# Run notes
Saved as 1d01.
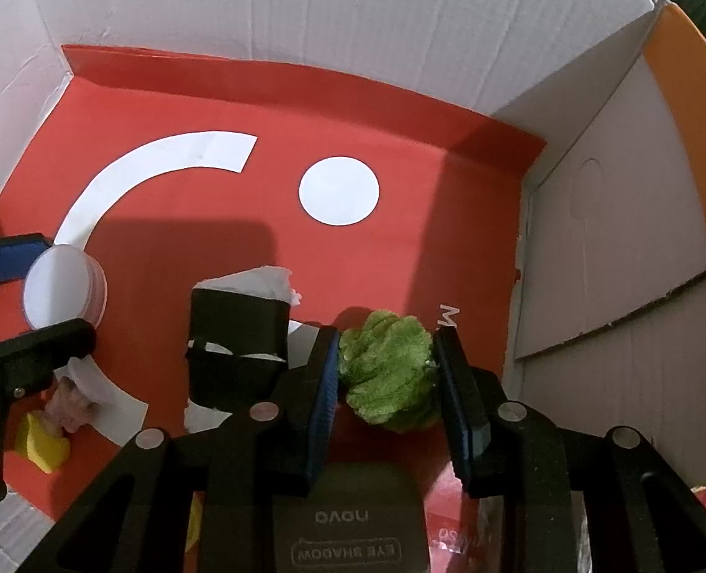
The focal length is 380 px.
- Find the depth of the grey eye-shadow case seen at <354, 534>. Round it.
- 9 cm
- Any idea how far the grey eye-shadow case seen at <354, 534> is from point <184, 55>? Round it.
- 19 cm
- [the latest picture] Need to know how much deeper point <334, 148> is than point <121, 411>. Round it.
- 4 cm
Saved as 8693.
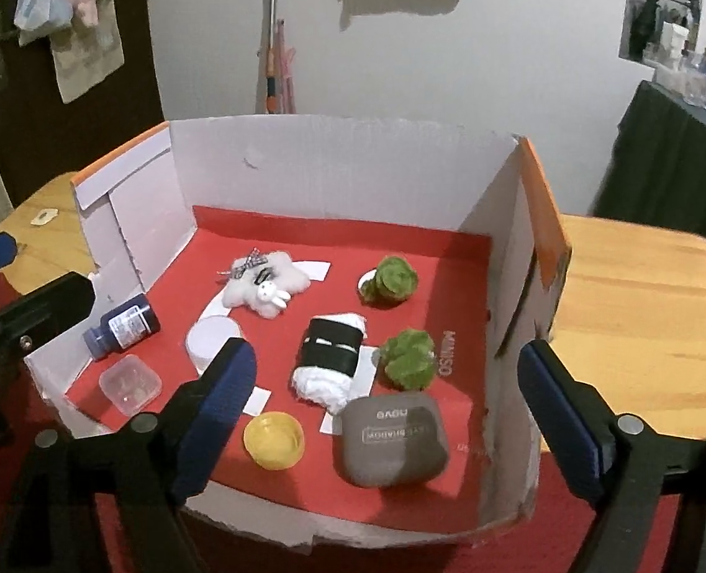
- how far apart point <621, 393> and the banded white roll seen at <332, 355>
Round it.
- 19 cm
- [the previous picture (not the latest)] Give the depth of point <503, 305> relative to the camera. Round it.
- 14 cm
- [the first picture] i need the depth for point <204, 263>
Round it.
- 14 cm
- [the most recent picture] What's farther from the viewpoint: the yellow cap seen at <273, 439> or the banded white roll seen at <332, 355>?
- The banded white roll
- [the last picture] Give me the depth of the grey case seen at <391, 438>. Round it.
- 17 cm
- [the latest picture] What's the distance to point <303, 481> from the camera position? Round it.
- 17 cm
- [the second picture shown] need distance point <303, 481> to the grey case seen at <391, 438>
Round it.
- 5 cm
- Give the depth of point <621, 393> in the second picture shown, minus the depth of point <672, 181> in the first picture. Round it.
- 13 cm
